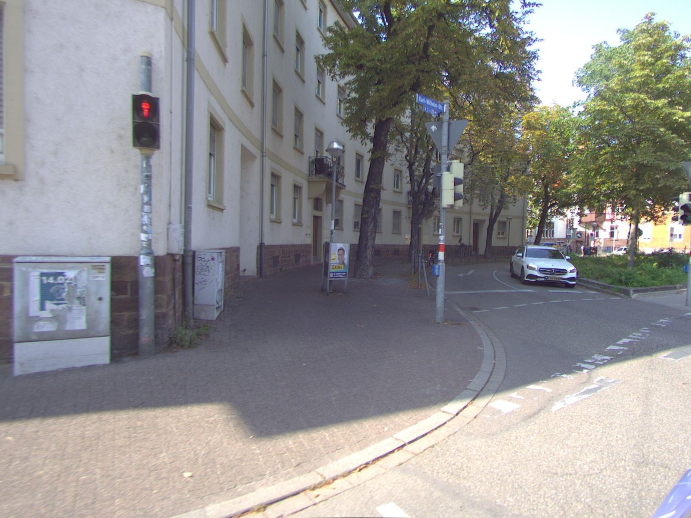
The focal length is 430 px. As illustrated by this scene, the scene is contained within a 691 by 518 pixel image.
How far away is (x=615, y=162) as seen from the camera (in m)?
20.7

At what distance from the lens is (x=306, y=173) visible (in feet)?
63.3

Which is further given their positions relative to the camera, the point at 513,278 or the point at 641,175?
the point at 641,175

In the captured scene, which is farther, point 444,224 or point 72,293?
point 444,224

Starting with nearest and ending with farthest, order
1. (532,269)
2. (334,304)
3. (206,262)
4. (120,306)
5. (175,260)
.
(120,306) < (175,260) < (206,262) < (334,304) < (532,269)

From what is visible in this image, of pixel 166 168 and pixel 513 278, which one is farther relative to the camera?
pixel 513 278

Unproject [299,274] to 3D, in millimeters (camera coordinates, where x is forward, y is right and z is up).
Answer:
(14612, -1566, -493)

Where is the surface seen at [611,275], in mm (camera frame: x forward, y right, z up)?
(16148, 10240, -616)

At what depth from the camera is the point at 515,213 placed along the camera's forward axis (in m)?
43.1

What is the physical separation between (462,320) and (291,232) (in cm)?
1045

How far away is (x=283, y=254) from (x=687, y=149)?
1700 centimetres

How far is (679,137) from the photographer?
53.4 ft

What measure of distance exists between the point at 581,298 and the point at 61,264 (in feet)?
39.0

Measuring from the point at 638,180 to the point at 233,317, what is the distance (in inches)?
722

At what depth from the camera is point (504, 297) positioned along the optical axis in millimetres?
11875

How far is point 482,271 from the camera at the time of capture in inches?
819

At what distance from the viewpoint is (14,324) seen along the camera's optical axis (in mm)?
4278

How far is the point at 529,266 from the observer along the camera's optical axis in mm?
15657

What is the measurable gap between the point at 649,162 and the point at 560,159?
12463mm

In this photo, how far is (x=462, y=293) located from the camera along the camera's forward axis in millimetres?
12803

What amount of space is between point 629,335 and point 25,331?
27.7 ft

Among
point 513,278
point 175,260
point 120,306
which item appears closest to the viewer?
point 120,306

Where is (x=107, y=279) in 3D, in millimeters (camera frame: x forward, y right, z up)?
(4546, -2465, -208)
